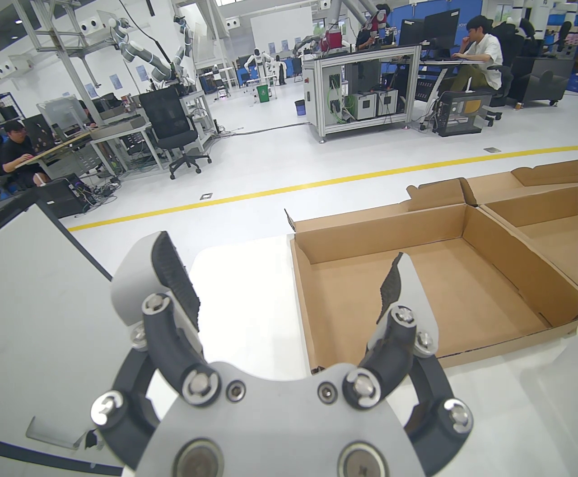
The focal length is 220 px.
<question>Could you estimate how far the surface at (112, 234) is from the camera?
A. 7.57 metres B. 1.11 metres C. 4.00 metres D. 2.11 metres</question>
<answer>D</answer>
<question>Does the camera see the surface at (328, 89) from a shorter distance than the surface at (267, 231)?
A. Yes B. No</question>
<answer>B</answer>
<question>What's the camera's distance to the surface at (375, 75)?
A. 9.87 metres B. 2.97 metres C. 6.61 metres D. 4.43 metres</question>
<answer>B</answer>
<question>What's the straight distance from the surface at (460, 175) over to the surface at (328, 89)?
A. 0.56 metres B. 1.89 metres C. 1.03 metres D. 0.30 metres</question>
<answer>B</answer>
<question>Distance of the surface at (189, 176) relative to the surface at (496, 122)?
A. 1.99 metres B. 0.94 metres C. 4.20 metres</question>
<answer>C</answer>
